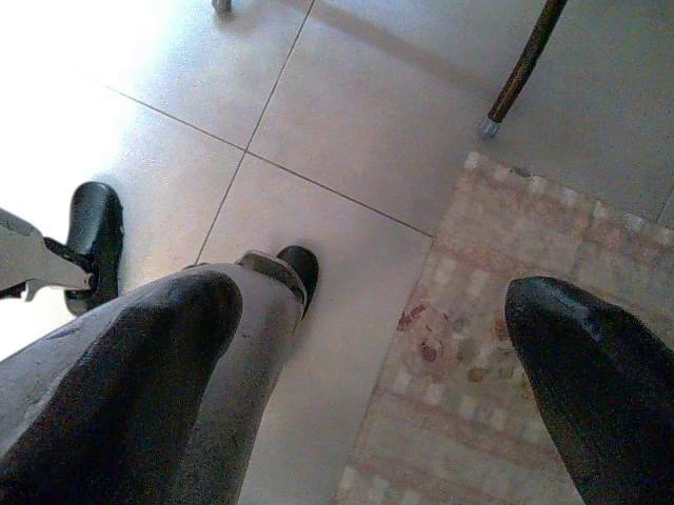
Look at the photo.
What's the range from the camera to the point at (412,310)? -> 0.606 meters
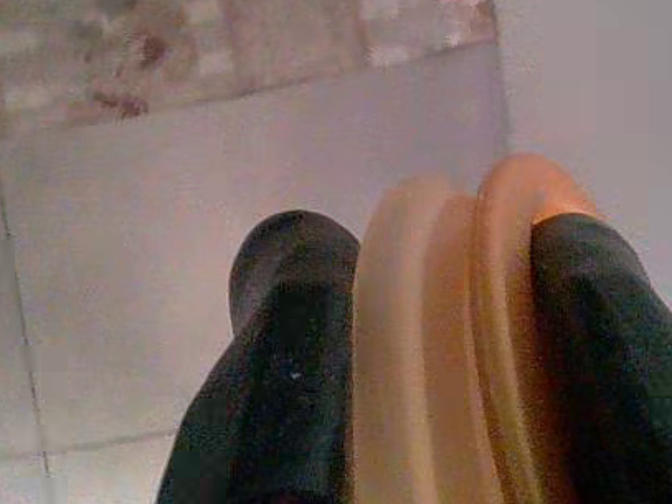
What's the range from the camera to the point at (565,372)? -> 0.065 meters
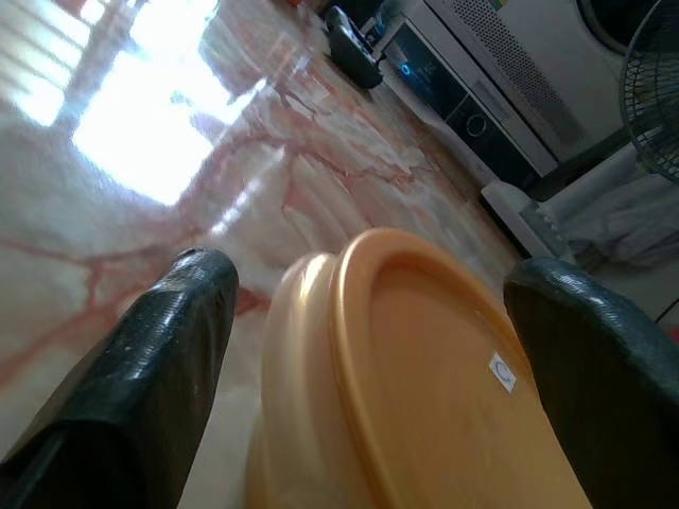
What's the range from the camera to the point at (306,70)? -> 0.430 meters
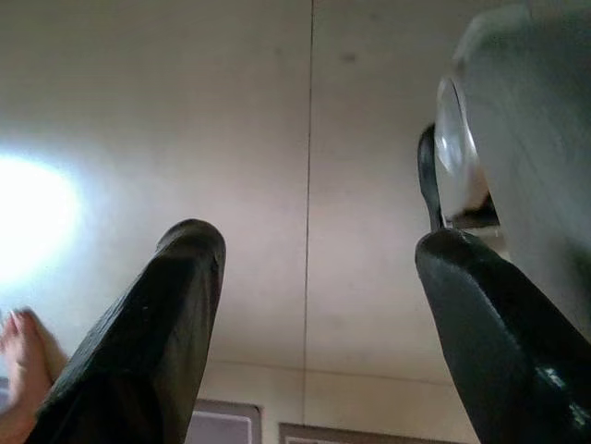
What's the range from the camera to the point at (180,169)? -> 0.566 meters
